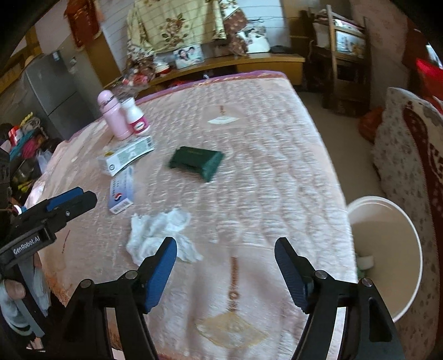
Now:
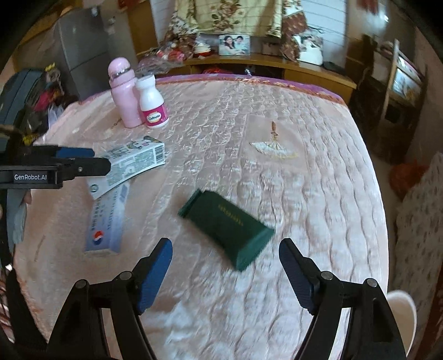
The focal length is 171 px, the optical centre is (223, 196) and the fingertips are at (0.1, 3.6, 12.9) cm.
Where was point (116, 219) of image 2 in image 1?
[129, 184]
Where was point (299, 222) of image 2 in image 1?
[243, 149]
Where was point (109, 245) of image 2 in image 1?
[126, 198]
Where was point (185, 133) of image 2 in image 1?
[163, 130]
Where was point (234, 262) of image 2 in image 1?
[203, 175]
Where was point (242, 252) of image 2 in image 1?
[205, 165]
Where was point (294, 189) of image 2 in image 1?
[238, 135]
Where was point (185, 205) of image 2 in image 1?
[170, 159]
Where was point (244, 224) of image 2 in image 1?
[205, 153]
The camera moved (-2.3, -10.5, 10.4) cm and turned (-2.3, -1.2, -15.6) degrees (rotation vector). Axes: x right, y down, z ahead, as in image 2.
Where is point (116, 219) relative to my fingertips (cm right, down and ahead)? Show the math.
Match in image 1: (129, 184)
Lens distortion: too large to triangulate
Depth ≈ 17.7 cm
Right of the camera ≈ -12.9 cm
Down from the camera ≈ 2.7 cm
From the fingertips = (right, down, depth) − fingertips = (-12.9, 2.7, 17.7) − (0.1, 3.6, 12.9) = (-13.0, -0.9, 4.8) cm
If I closed now, would that point be between the fingertips? no
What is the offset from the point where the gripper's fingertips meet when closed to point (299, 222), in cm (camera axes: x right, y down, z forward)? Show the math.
Match in image 1: (243, 149)
Lens distortion: small
Corrected for the turn = (243, 149) rotated by (2.3, 1.2, 15.6) degrees = (260, 149)
Parallax in y = 149 − 222 = -73 px
Pixels from centre = 149 − 196 = -47 px
Depth = (focal length × move down − pixels from centre × move ahead) ÷ parallax = (171 × (-10.5) − (-47) × 10.4) ÷ (-73) = (-1795.5 − (-488.8)) ÷ (-73) = -1306.7 ÷ (-73) = 17.9 cm
Right of the camera ≈ 8.6 cm
Down from the camera ≈ 2.9 cm
From the fingertips = (right, down, depth) − fingertips = (8.6, 2.9, 17.9) − (0.1, 3.6, 12.9) = (8.5, -0.7, 5.0) cm
If I closed now, would that point be between the fingertips? no
